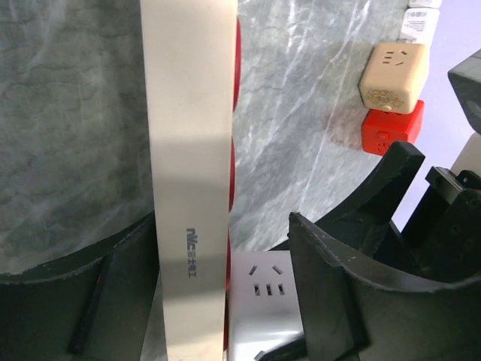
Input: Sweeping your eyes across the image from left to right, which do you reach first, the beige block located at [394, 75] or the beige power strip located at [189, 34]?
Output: the beige power strip
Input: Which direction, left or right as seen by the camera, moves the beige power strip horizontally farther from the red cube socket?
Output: left
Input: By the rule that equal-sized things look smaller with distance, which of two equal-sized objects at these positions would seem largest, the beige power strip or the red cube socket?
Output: the beige power strip
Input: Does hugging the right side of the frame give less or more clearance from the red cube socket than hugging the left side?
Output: less
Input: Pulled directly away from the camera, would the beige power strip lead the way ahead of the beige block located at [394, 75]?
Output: no
